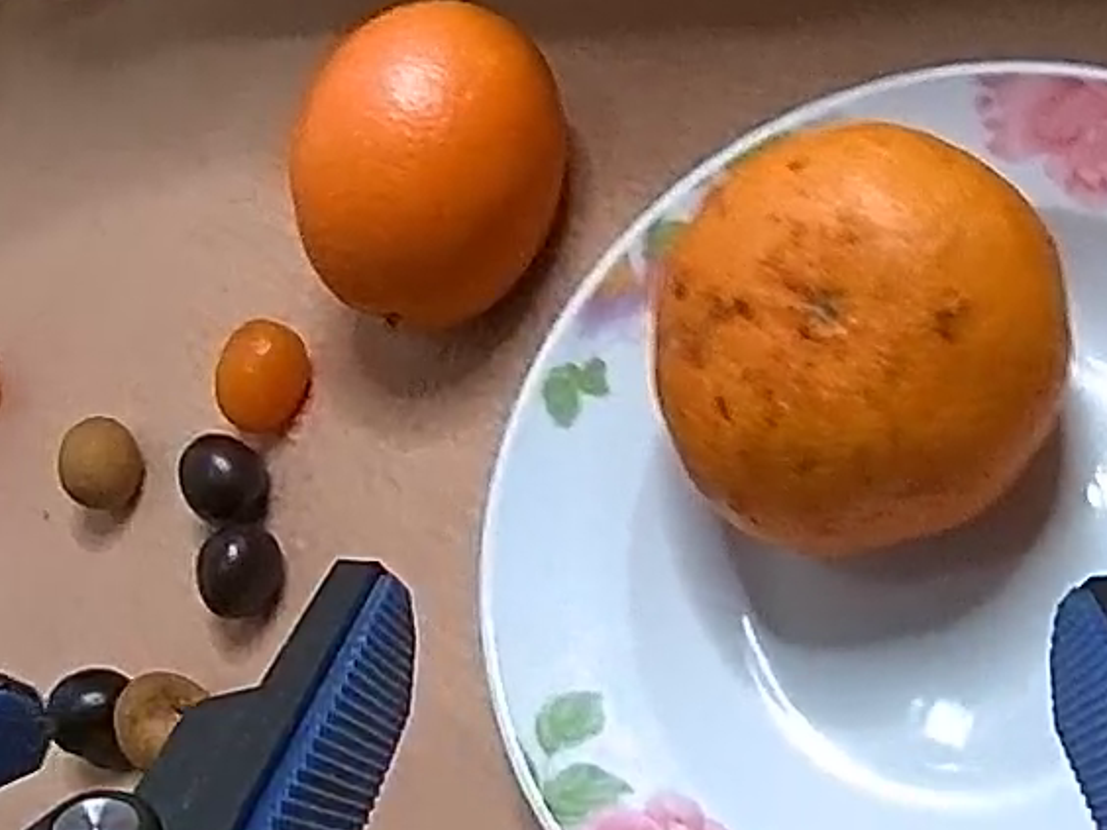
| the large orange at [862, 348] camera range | 186 mm |
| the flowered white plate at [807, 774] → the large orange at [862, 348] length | 83 mm |
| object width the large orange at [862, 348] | 70 mm |
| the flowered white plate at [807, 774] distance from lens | 209 mm |
